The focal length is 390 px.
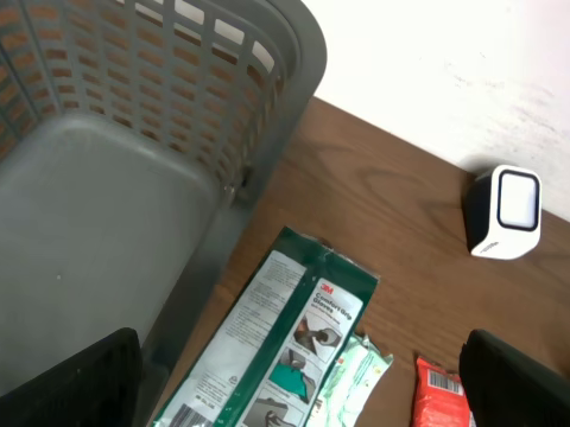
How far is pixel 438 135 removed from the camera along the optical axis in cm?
60.4

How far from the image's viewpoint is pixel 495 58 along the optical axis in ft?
1.536

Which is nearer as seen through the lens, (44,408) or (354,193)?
(44,408)

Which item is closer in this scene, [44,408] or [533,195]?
[44,408]

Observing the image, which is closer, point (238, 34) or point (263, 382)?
point (238, 34)

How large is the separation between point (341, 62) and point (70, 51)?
13.56 inches

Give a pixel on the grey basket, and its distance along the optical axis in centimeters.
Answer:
(94, 178), 44.4 centimeters

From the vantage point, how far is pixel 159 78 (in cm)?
38.1

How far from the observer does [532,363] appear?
0.072m

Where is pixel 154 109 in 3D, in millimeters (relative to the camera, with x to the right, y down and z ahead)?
(-139, -111, 418)

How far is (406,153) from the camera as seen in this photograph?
2.034 ft

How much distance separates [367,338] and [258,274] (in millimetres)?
159

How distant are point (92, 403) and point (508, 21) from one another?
52.2 cm

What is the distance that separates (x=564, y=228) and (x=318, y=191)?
0.447 meters

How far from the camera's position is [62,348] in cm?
37.9

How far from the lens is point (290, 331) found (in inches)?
16.94

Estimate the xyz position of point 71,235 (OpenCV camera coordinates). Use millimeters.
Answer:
(-227, 23, 417)

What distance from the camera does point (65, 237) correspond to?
1.359 feet
